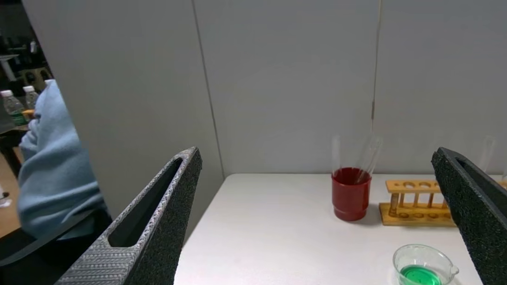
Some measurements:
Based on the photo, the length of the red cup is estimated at 11.2 centimetres.
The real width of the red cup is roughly 7.3 centimetres.
